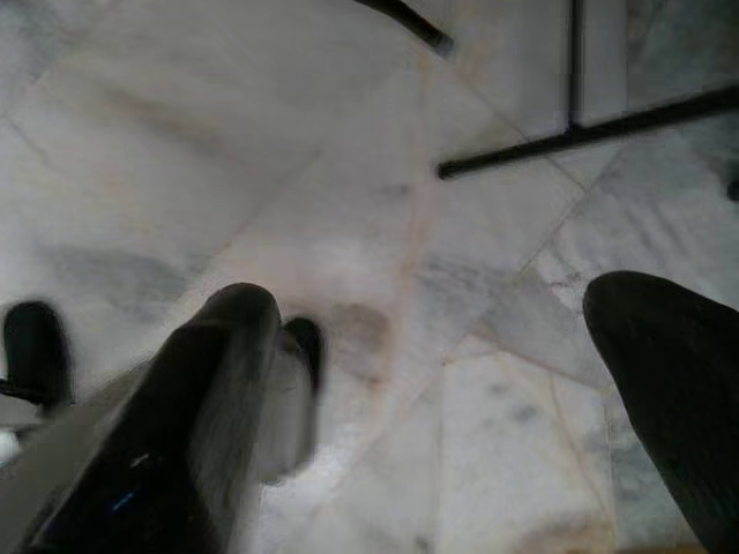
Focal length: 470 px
Query: For this image, is the camera closer to point <523, 347> or not, when compared with point <695, 399>?
(A) Yes
(B) No
Result: (B) No
Query: How far away from the viewer does point <438, 25> sit?
(A) 63.8 cm
(B) 29.0 cm
(C) 43.0 cm
(D) 94.8 cm
Result: (A) 63.8 cm
Query: Need depth of point <409, 238> from the camera.
(A) 170.4 cm
(B) 63.5 cm
(C) 104.0 cm
Result: (B) 63.5 cm
Query: Tell me the distance from the viewpoint to point <14, 270>.
(A) 59.7 cm
(B) 10.9 cm
(C) 33.9 cm
(D) 19.2 cm
Result: (A) 59.7 cm
Query: Distance from point <14, 270> to point <695, 399>?
(A) 649.5 cm
(B) 313.6 cm
(C) 73.1 cm
(D) 151.4 cm
Result: (C) 73.1 cm
